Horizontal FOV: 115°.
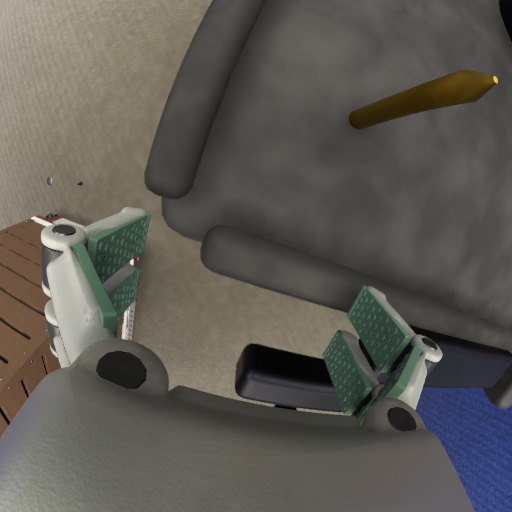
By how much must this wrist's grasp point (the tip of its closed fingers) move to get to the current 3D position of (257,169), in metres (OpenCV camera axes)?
(0.006, -0.068, 0.009)

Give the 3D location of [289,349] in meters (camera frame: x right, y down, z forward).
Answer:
(0.154, 0.431, 1.117)

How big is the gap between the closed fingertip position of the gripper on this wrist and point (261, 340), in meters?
1.032

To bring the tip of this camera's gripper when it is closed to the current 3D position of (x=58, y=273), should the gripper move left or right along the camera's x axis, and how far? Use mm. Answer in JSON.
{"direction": "left", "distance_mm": 48}

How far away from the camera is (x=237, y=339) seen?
1.093 meters

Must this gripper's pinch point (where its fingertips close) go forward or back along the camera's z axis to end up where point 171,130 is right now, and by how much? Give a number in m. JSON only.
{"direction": "back", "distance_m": 0.019}

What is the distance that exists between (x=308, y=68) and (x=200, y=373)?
1304mm

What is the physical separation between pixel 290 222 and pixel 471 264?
162mm

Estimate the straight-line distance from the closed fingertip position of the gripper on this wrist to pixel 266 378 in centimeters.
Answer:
5.7

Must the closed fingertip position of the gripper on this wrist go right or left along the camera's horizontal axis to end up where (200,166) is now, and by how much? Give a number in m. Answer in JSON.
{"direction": "left", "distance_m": 0.027}

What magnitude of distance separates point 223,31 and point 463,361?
0.283m

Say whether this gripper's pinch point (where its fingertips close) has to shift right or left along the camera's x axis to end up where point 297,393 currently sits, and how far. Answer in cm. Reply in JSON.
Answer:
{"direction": "right", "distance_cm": 3.1}

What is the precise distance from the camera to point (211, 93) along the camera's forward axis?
10.5 centimetres

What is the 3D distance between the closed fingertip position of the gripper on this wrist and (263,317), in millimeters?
955

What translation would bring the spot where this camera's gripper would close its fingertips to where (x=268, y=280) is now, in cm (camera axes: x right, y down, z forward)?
(1.1, -0.6, 0.9)

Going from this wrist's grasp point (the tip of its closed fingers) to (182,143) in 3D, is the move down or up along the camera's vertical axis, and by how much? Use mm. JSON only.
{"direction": "up", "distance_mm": 74}

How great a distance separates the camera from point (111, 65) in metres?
0.676

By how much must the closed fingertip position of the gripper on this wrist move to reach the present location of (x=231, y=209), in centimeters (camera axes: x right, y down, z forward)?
(-0.9, -4.6, 1.7)

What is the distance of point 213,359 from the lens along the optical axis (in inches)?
44.74

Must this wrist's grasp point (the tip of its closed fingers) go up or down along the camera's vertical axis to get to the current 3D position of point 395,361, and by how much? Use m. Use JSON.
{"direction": "down", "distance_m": 0.025}
